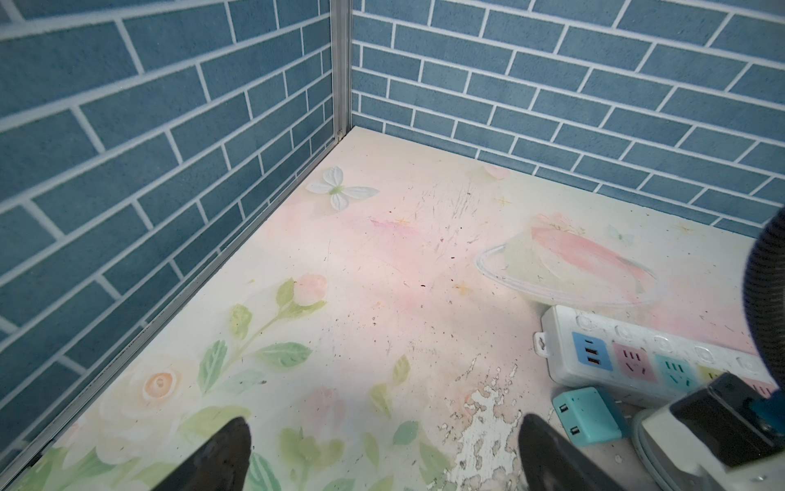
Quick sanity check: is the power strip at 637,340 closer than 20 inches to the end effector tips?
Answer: Yes
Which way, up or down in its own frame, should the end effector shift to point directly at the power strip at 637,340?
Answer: Down
